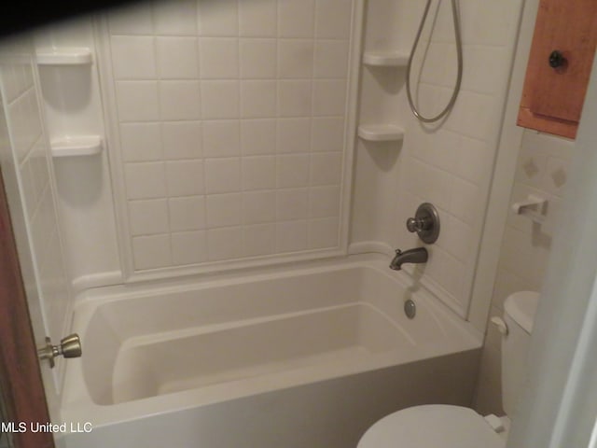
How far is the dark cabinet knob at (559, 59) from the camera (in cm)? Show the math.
Edge pixels: (548, 60), (567, 60)
True size ≈ 4.1 cm
Size in pixels = 567 - 548 = 19 px
Focal length ≈ 480 px
Distance = focal length · true size / size in pixels = 480 · 4.1 / 19 = 103.6 cm
